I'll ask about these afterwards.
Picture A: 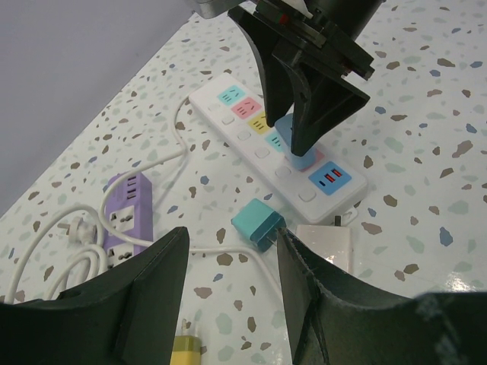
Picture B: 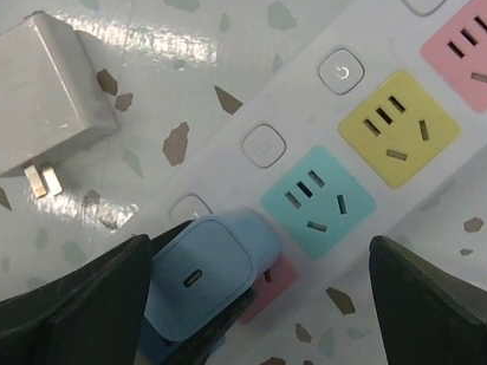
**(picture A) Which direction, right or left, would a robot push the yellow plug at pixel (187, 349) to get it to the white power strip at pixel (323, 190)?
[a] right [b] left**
a

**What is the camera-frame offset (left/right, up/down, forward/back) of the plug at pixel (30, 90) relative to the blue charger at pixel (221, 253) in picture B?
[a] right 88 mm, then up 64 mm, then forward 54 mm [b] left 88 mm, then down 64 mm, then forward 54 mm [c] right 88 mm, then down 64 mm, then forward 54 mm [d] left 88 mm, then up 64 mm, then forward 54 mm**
d

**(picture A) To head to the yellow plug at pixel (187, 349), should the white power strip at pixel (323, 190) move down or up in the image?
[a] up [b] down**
b

